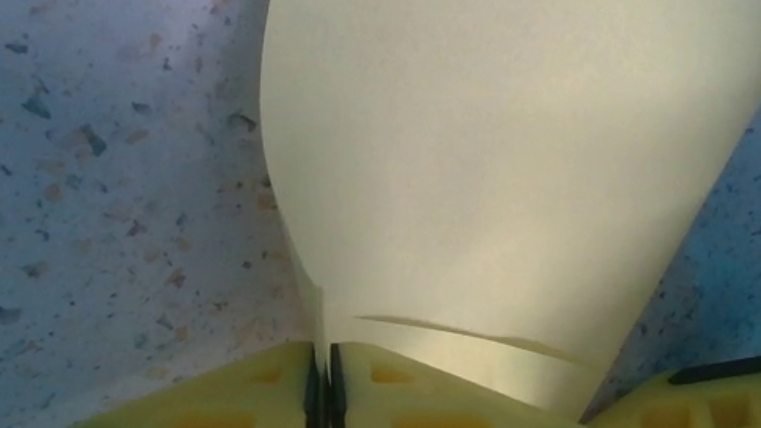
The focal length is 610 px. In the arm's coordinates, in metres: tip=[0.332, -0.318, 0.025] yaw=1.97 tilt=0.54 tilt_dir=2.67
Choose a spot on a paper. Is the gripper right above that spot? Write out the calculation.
Paper: at (523, 54)
Where the gripper would land: (296, 339)
Error right in the image: about 0.044 m
Error up in the image: about 0.049 m
Image right, in the arm's axes = (cos(yaw), sin(yaw)) = (cos(1.97), sin(1.97)) = (-0.389, 0.921)
Image up, in the arm's axes = (-sin(yaw), cos(yaw)) = (-0.921, -0.389)
Move = error right * image right + error up * image up = 0.044 * (-0.389, 0.921) + 0.049 * (-0.921, -0.389) = (-0.062, 0.021) m
Target = tip + move = (0.332, -0.318) + (-0.062, 0.021) = (0.270, -0.297) m
Length of the move = sqrt((-0.062)^2 + 0.021^2) = 0.065 m
Lined up (within 0.02 m)? 0.065 >= 0.02, so no
